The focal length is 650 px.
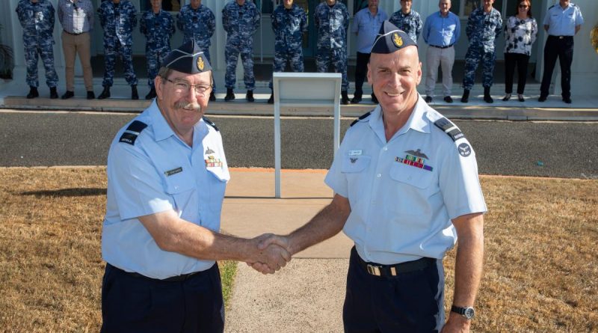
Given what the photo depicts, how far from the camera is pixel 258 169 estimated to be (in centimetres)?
810

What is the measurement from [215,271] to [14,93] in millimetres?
11060

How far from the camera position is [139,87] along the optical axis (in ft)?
45.0

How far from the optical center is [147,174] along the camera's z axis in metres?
2.92

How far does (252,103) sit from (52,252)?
7137 millimetres

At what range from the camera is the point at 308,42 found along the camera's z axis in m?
17.7

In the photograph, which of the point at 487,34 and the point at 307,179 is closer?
the point at 307,179

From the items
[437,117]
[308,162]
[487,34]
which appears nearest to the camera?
[437,117]

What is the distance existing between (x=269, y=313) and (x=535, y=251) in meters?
2.43

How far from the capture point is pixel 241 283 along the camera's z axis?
4957mm

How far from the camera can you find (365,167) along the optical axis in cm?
307

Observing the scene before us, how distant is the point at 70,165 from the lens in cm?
821

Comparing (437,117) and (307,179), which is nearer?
(437,117)

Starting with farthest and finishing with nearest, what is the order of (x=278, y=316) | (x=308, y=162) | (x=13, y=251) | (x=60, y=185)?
(x=308, y=162) → (x=60, y=185) → (x=13, y=251) → (x=278, y=316)

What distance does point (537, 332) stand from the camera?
423 cm

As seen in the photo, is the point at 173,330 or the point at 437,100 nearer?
the point at 173,330

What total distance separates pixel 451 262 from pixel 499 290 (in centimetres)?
58

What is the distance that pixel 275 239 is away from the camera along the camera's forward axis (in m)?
3.39

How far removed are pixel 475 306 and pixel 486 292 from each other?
0.21 meters

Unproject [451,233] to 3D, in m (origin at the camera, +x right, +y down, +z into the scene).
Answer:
(0.71, 0.31, 3.00)

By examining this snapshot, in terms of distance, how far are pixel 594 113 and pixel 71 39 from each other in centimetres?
971

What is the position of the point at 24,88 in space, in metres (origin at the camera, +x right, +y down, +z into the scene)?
(-5.68, -1.61, 13.37)

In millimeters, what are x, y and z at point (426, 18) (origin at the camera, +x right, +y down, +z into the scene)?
(2443, -2837, 12391)
